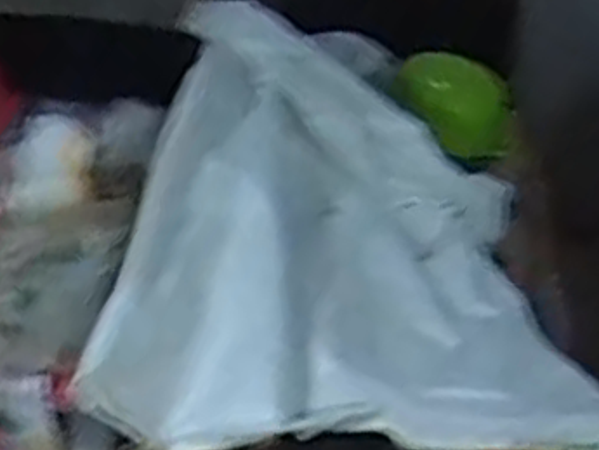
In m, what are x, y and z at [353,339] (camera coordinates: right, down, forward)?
(0.056, 0.118, 1.152)

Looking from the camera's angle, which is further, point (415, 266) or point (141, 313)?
point (415, 266)

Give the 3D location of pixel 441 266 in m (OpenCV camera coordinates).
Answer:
(0.167, 0.049, 1.300)

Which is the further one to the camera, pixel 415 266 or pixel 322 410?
pixel 415 266

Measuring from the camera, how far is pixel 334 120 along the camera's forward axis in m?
1.26

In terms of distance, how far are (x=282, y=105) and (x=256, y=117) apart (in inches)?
1.69

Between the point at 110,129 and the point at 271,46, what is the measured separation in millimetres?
232

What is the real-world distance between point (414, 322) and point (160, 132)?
35.0 centimetres

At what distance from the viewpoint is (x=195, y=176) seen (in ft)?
3.61

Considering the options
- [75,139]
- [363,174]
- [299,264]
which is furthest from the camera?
[363,174]

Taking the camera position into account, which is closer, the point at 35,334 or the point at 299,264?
the point at 35,334

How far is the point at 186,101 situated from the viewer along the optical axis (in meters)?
1.12

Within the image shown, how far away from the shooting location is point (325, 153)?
1.26m

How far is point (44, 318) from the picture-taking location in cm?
98.9

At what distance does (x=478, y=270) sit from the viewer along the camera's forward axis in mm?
1313

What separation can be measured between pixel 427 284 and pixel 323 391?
0.24 meters

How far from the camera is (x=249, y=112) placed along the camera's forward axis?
119.3 cm

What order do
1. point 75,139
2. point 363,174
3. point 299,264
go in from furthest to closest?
point 363,174 > point 299,264 > point 75,139

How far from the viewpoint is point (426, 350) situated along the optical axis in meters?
1.19

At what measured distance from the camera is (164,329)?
3.342 feet

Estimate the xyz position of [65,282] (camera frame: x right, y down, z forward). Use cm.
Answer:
(-20.5, 5.0, 98.2)

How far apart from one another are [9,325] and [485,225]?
605 millimetres

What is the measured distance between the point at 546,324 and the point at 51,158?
2.051 feet
